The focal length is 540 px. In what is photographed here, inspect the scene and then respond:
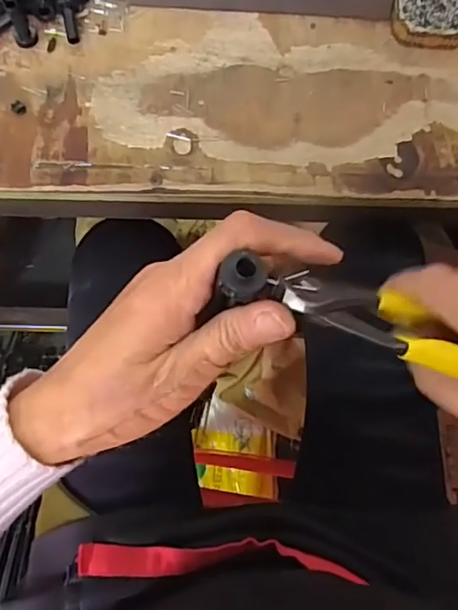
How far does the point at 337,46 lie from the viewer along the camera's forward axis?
0.44m

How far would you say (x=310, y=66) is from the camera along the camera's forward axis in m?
0.44

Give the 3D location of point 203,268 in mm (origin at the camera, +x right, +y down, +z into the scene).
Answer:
(-11, -15, 222)

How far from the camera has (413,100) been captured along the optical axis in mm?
430

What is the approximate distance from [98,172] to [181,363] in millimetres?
236

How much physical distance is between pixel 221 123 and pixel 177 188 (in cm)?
6.4

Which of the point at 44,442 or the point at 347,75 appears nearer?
the point at 44,442

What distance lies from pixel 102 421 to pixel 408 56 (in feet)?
1.25

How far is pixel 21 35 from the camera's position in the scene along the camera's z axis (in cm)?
42.6

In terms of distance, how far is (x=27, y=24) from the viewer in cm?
42.9

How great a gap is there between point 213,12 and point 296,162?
0.15 m

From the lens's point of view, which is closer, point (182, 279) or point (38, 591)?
point (182, 279)

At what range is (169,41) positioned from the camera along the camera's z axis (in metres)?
0.44

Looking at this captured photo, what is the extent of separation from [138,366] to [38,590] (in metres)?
0.31

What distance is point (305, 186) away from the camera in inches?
16.16

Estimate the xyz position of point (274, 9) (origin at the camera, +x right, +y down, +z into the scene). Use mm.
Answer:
(38, -247, 446)

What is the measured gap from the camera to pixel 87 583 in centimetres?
41.6

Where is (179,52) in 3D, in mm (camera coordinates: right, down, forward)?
(-41, -207, 438)

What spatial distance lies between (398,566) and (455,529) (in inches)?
2.66

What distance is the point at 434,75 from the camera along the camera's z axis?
0.43 m

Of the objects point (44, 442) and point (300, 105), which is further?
point (300, 105)
